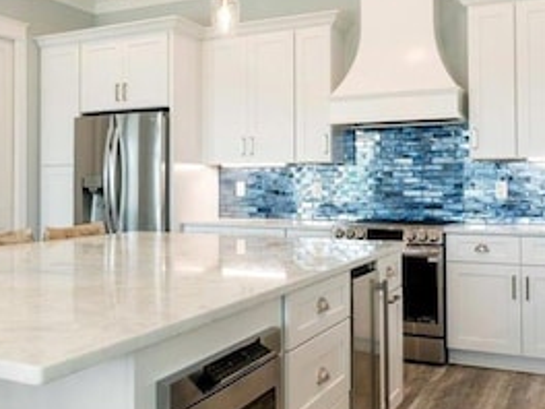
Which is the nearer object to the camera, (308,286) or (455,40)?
(308,286)

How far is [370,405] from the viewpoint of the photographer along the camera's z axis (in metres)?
2.70

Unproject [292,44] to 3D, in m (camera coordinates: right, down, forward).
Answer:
(0.14, -1.25, 4.89)

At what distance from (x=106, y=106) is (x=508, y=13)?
311 centimetres

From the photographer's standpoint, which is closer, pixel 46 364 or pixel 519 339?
pixel 46 364

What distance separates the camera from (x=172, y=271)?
2.03 meters

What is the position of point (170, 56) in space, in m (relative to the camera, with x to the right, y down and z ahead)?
(-0.82, -1.17, 4.90)

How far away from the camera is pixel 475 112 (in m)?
4.42

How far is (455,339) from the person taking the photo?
14.0 feet

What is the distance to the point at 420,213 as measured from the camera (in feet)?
15.9

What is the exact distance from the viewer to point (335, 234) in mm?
4515

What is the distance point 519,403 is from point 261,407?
236 centimetres

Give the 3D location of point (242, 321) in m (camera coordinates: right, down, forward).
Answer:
(-0.08, 0.31, 1.67)

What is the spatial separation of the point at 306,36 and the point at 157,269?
3.23m

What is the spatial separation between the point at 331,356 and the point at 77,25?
4677mm

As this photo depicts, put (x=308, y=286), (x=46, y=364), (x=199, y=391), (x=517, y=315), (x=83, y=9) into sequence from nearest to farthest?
(x=46, y=364), (x=199, y=391), (x=308, y=286), (x=517, y=315), (x=83, y=9)

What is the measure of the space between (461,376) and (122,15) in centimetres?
430

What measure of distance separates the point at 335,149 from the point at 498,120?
1.18m

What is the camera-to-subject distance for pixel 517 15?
4.26m

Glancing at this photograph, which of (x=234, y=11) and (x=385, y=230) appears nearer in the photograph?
(x=234, y=11)

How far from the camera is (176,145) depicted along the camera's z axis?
16.3ft

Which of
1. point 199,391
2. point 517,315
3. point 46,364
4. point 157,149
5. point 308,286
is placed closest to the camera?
point 46,364

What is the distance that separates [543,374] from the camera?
412 centimetres
